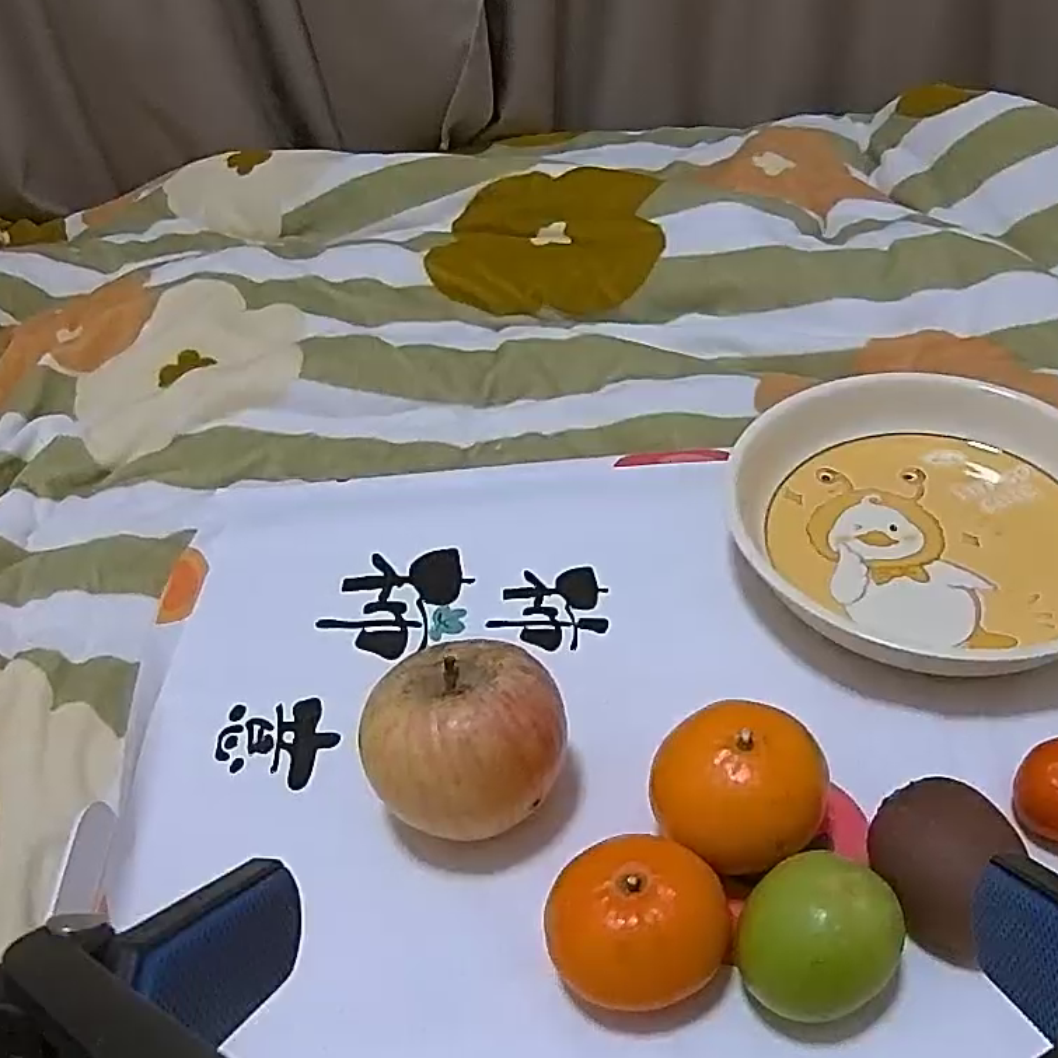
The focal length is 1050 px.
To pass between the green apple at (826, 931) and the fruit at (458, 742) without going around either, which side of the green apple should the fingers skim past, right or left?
left
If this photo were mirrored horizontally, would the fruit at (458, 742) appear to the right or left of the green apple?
right
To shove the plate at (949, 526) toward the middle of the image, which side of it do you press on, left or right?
right
